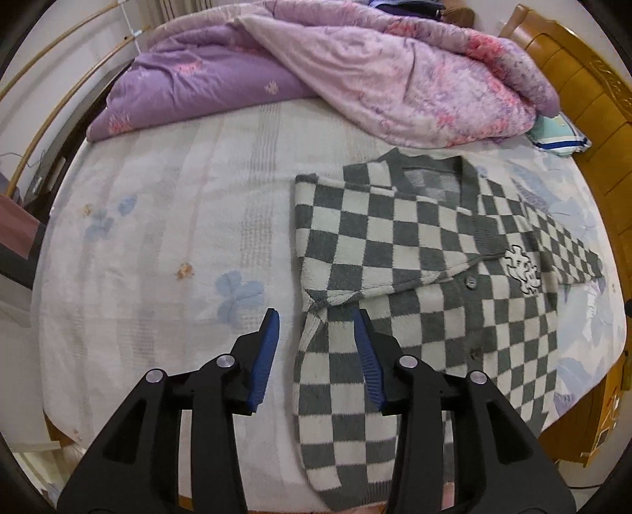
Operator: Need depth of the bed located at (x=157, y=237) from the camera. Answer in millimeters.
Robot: Roughly 404 mm.
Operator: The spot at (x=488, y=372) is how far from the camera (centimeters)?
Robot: About 31.8 cm from the camera.
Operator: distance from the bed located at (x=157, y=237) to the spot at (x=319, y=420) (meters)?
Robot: Somewhere around 0.436 m.
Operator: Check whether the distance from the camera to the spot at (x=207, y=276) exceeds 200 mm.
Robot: yes
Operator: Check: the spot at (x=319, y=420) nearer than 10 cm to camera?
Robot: no
